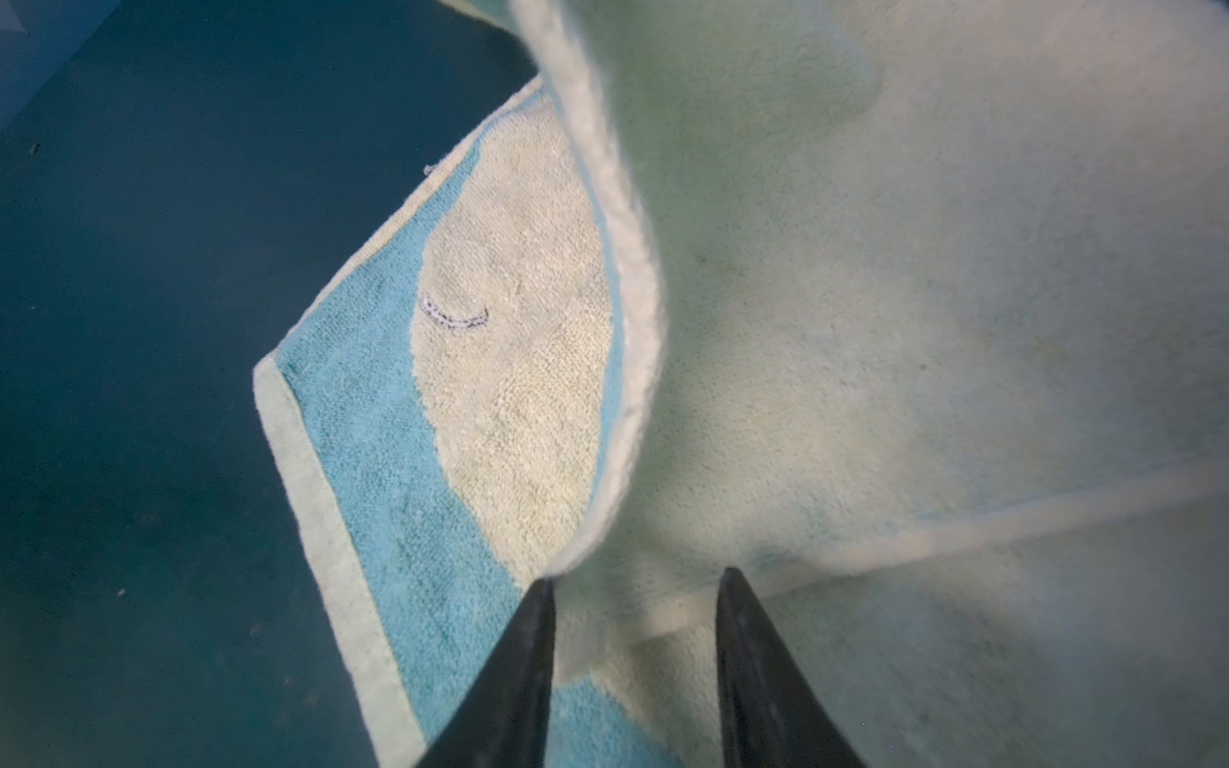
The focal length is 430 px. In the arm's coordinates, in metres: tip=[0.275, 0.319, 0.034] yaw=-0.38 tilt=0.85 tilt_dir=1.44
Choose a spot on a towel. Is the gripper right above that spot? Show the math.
Towel: at (906, 201)
Going straight down, the gripper lands at: (630, 590)
Error right in the picture ≈ 0.080 m
Error up in the picture ≈ 0.092 m
Picture right, in the arm's axes = (cos(yaw), sin(yaw)) = (cos(-0.38), sin(-0.38)) = (0.929, -0.371)
Picture up, in the arm's axes = (-sin(yaw), cos(yaw)) = (0.371, 0.929)
Move = error right · picture right + error up · picture up = 0.080 · (0.929, -0.371) + 0.092 · (0.371, 0.929) = (0.108, 0.056) m
New position = tip + move = (0.275, 0.319) + (0.108, 0.056) = (0.383, 0.375) m
Distance to move = √(0.108² + 0.056²) = 0.122 m
Lined up (within 0.02 m)? 0.122 ≥ 0.02, so no
